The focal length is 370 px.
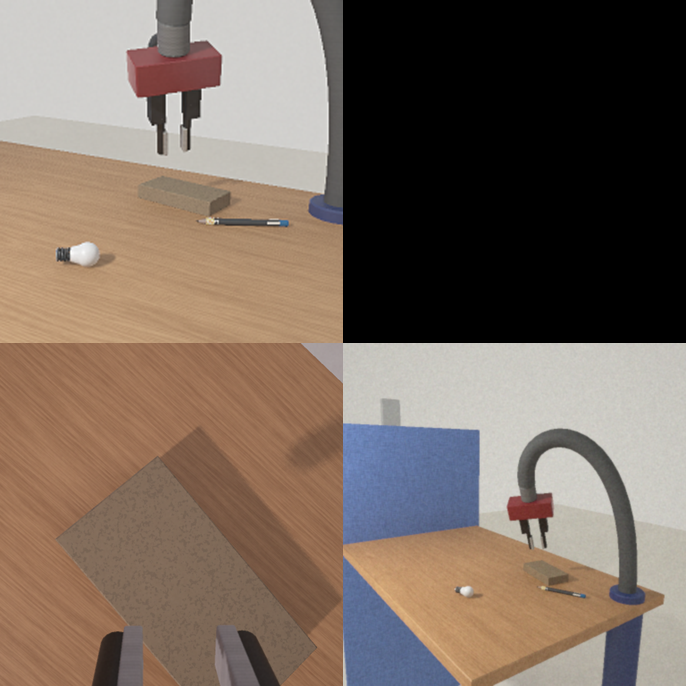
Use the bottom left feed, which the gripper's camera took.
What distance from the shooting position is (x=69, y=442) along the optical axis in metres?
0.214

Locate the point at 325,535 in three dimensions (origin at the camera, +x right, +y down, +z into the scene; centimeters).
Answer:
(9.9, 1.4, 24.3)

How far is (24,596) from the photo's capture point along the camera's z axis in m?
0.201

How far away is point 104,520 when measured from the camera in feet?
0.625

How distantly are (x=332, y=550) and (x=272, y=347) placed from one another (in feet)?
0.453

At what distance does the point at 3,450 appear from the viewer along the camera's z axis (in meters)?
0.206

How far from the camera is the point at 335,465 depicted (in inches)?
9.80

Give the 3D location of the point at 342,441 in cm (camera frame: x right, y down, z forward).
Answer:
(11.3, -4.9, 25.2)

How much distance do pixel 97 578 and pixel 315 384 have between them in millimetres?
190

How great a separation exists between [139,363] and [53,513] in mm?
107

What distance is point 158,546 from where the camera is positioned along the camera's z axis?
0.195 m

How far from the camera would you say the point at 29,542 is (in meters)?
0.204

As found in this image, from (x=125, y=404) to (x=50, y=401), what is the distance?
0.044 metres

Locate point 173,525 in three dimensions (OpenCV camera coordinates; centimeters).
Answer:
(0.1, 0.6, 19.8)

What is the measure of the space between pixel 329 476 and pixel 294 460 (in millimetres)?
26

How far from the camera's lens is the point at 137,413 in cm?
22.4

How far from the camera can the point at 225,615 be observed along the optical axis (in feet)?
0.654
